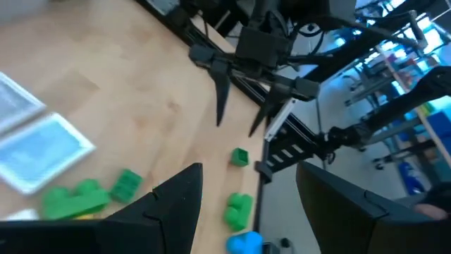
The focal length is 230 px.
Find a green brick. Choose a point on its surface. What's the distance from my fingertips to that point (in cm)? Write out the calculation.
Where the fingertips would meet: pixel (248, 169), depth: about 11.0 cm
Green brick: pixel (124, 190), depth: about 30.9 cm
Ahead = object depth - fingertip depth = 30.9 - 11.0 = 19.9 cm
Right of the fingertips: about -15.0 cm
Down from the fingertips: about 6.4 cm
Straight-line distance = sqrt(ahead^2 + right^2 + down^2) = sqrt(19.9^2 + (-15.0)^2 + 6.4^2) = 25.7 cm
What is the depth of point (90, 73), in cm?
38.2
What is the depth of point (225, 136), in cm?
52.9
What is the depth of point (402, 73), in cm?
403.3
